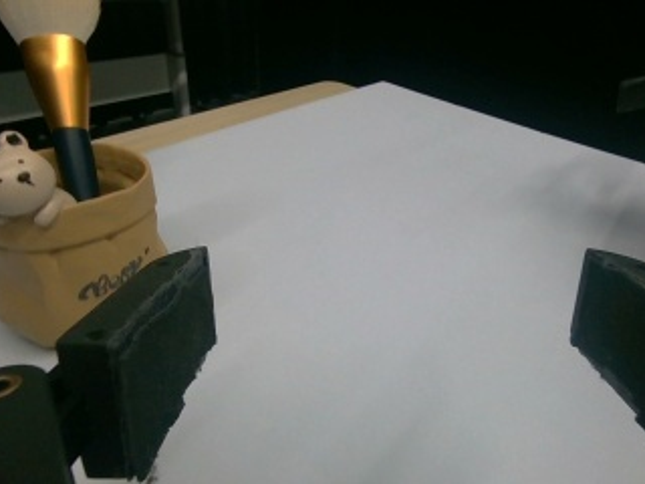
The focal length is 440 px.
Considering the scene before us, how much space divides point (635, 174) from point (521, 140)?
0.432 ft

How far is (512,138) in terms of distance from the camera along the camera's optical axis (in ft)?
1.720

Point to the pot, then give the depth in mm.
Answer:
[69,265], 208 mm

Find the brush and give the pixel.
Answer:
(57, 85)

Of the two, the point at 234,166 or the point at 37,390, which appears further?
the point at 234,166

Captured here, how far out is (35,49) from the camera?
0.740 feet

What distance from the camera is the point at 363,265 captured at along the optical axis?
30.5cm

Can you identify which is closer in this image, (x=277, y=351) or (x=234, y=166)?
(x=277, y=351)

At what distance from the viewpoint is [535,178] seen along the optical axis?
438mm

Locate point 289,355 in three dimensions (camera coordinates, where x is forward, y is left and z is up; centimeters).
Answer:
(23.7, 1.7, -6.1)

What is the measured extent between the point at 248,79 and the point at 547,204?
2.426m

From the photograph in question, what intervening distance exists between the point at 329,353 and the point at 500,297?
12.7 centimetres

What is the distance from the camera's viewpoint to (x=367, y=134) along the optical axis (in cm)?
49.4

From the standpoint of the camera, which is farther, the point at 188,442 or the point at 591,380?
the point at 591,380

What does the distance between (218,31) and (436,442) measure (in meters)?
2.446

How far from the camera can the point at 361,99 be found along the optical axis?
581 mm

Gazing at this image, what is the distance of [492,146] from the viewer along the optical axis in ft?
1.628

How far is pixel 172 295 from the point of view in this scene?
6.9 cm

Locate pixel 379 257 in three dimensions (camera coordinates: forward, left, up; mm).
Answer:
(314, -42, -11)
